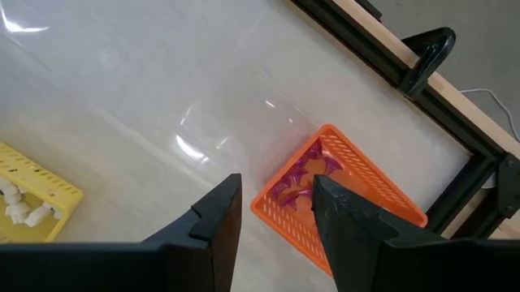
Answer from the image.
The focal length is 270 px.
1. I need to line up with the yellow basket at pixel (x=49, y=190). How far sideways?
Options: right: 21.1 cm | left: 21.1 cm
left: 21.1 cm
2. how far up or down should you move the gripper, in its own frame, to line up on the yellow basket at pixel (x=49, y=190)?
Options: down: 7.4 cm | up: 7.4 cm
down: 7.4 cm
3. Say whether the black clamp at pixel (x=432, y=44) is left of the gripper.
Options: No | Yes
No
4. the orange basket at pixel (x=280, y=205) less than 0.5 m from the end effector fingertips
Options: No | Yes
Yes
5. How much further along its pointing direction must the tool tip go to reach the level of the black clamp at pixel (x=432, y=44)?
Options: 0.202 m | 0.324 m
0.202 m
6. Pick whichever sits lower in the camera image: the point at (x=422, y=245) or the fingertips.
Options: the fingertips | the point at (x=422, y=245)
the point at (x=422, y=245)
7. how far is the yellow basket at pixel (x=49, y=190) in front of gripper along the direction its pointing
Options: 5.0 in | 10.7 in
5.0 in
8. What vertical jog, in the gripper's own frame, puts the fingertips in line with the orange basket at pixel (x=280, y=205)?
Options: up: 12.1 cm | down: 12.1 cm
down: 12.1 cm
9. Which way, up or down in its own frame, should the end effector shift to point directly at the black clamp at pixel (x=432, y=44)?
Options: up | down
up
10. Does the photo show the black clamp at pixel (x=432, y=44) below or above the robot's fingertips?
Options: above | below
above
